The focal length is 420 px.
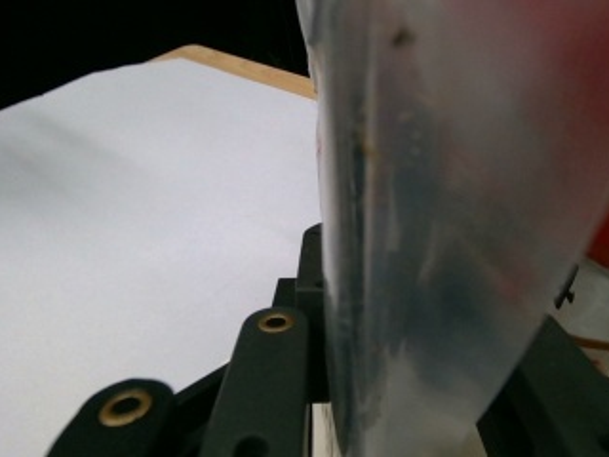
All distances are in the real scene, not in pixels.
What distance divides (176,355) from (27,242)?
0.194 meters

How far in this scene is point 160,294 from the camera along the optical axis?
31.5 centimetres

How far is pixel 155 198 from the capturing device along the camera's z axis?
39.8cm

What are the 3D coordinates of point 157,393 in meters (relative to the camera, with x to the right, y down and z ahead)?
(-0.021, 0.024, 0.062)

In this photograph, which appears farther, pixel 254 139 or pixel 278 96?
pixel 278 96

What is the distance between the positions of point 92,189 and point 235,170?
13.9 centimetres

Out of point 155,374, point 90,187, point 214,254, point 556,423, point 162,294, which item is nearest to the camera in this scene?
point 556,423

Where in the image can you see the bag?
(467, 191)

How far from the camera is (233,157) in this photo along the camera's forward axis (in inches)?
17.16

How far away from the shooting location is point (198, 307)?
30.3 centimetres

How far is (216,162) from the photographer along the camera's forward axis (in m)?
0.431

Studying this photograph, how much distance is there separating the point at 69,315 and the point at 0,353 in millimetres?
45

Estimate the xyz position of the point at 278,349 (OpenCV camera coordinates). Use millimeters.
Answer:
(-4, 19, 67)

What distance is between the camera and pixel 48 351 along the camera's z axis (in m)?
0.291

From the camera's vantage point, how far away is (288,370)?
0.062m

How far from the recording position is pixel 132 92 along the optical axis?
22.41 inches

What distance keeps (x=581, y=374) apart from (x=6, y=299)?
0.380m
